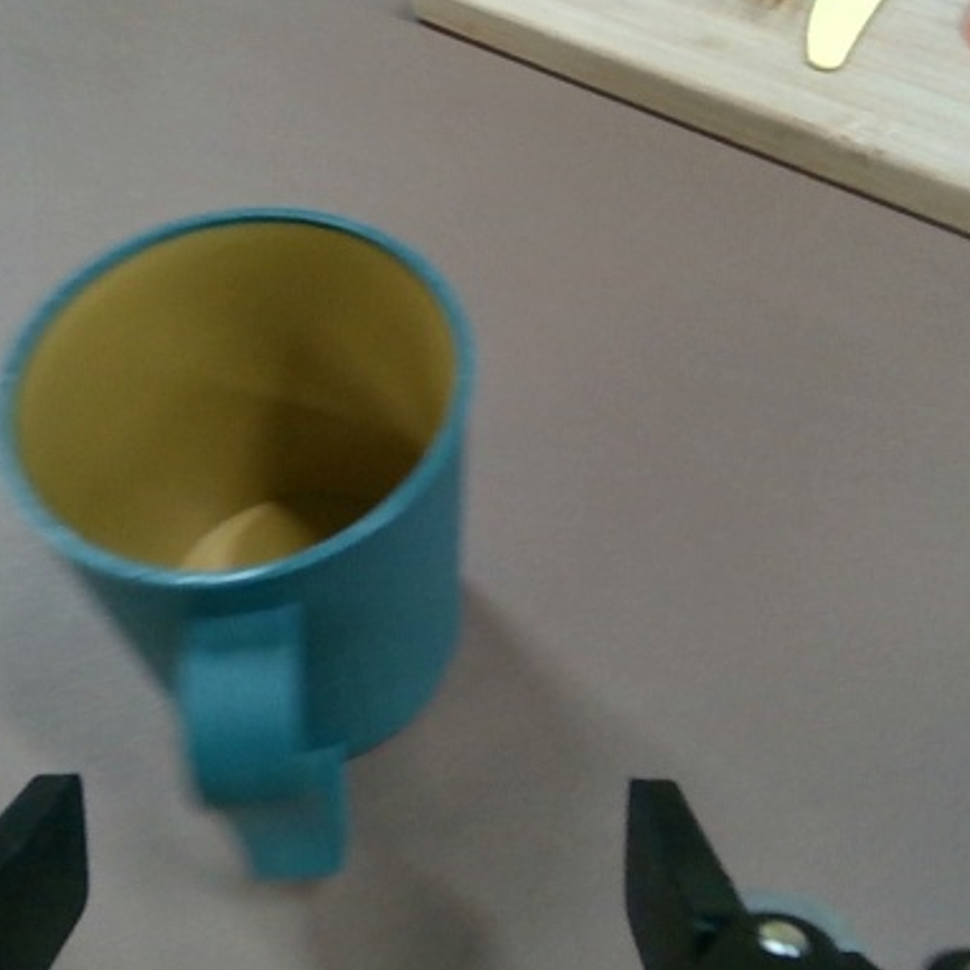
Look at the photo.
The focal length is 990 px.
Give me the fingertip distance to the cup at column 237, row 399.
about 0.110m
